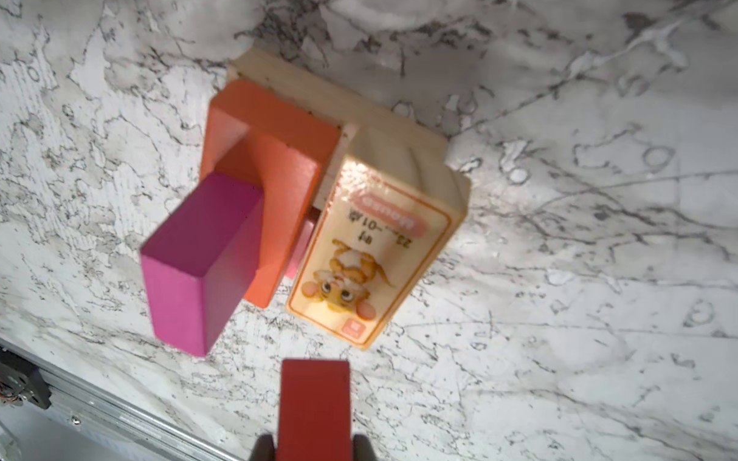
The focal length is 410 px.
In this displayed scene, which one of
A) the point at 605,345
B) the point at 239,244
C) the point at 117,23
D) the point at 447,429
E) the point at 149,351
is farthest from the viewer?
the point at 149,351

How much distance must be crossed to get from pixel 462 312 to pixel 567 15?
91mm

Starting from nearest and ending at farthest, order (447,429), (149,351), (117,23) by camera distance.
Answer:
(117,23), (447,429), (149,351)

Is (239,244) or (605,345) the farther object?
(605,345)

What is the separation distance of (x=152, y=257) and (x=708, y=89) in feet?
0.387

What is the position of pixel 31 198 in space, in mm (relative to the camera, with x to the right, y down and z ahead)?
(-164, -15, 178)

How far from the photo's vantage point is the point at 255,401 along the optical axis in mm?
235

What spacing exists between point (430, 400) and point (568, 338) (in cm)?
6.8

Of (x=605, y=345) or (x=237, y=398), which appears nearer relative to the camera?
(x=605, y=345)

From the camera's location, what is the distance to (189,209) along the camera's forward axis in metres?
0.088

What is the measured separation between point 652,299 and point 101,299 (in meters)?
0.250

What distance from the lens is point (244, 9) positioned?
10.4 centimetres

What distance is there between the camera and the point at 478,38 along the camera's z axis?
0.318ft

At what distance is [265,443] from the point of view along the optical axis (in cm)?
8.7

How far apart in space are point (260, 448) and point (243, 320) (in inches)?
4.37

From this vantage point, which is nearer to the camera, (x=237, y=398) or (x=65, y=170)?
(x=65, y=170)

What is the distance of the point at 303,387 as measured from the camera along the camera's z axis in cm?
8.4

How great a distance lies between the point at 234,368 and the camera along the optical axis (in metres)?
0.221

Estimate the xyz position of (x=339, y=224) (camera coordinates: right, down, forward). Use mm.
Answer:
(-8, -1, 100)

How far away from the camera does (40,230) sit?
0.631 ft

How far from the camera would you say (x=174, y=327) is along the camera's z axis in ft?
0.293

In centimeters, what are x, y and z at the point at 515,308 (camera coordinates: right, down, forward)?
(4.7, 2.4, 14.2)

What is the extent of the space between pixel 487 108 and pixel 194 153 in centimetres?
9.6
